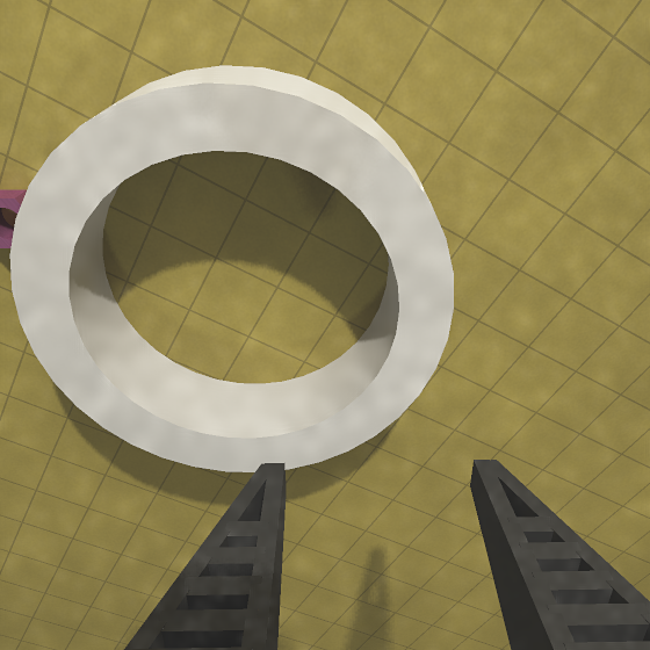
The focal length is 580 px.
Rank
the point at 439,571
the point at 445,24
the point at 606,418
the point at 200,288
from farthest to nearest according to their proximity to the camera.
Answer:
the point at 439,571, the point at 606,418, the point at 200,288, the point at 445,24

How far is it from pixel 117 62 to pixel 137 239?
0.042m

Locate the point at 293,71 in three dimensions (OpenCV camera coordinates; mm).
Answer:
(-7, -57, 131)

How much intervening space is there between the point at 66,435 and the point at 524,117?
0.162m

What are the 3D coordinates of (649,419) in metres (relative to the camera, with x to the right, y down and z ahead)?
(0.103, 0.030, 0.185)

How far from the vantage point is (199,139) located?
11.5cm

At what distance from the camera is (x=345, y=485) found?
0.653ft

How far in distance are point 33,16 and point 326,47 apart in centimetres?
6.3

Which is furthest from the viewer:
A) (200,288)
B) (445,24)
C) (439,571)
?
(439,571)

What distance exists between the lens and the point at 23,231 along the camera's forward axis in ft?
0.409

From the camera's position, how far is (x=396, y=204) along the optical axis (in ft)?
0.402

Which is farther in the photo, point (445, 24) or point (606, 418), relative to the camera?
point (606, 418)

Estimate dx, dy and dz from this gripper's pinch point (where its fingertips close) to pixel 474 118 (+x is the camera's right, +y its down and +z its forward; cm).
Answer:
(2.4, -7.8, 2.0)

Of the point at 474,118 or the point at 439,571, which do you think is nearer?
the point at 474,118

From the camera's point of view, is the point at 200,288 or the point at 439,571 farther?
the point at 439,571

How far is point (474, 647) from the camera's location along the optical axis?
25.0 cm

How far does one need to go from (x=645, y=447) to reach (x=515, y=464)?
0.138 ft

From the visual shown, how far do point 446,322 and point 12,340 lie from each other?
0.401ft

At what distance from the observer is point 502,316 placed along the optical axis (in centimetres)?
16.5

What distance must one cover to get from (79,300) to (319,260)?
0.060 meters

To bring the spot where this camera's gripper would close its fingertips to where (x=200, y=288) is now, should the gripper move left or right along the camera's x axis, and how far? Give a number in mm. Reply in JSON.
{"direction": "left", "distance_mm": 45}

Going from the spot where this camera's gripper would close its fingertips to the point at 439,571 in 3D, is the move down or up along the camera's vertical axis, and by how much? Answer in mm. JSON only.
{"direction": "down", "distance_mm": 65}

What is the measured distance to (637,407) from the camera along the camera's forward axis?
183mm

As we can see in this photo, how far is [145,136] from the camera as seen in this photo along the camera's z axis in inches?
4.51

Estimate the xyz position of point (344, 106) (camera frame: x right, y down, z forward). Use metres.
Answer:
(0.004, -0.047, 0.124)

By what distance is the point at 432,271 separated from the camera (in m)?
0.131

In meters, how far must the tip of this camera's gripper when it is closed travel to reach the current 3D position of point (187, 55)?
0.099
